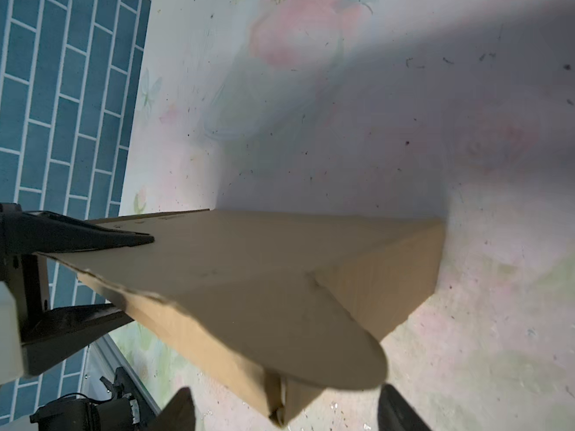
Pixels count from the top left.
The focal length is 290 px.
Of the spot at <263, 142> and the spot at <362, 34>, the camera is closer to the spot at <362, 34>.
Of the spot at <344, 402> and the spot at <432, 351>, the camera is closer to the spot at <432, 351>.
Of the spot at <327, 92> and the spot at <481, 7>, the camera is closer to the spot at <481, 7>.
